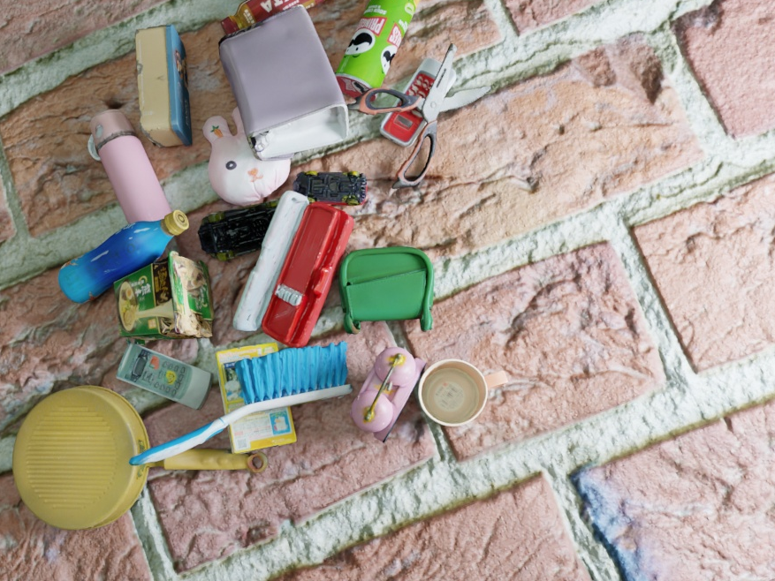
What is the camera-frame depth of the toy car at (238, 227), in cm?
115.8
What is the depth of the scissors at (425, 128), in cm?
115.2
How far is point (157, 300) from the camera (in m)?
1.077
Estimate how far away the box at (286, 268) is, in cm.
109.3
